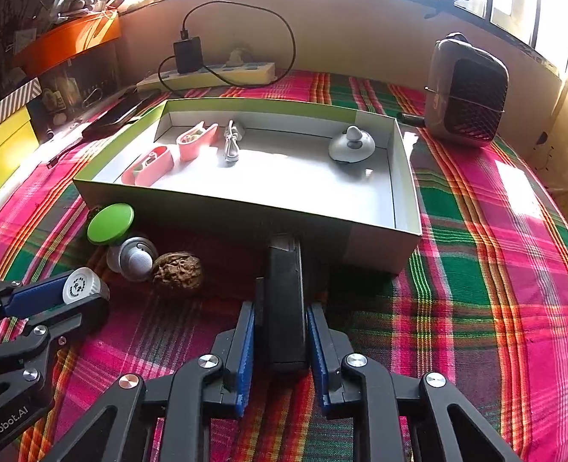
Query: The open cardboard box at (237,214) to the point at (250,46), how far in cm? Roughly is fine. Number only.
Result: 47
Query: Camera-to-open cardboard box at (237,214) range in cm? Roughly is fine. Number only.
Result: 14
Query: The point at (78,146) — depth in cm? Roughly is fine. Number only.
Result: 27
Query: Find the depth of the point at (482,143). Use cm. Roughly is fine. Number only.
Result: 26
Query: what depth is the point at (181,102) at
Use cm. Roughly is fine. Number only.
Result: 24
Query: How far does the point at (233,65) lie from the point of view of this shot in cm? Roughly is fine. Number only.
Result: 39
